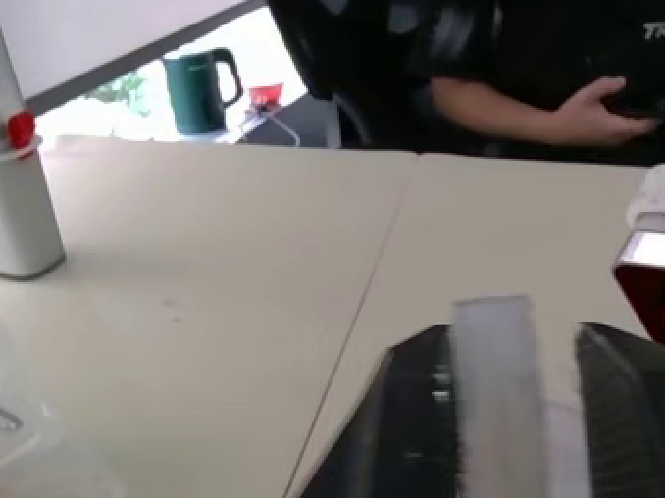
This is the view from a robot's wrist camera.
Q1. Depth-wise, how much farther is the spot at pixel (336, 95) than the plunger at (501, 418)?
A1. About 102 cm.

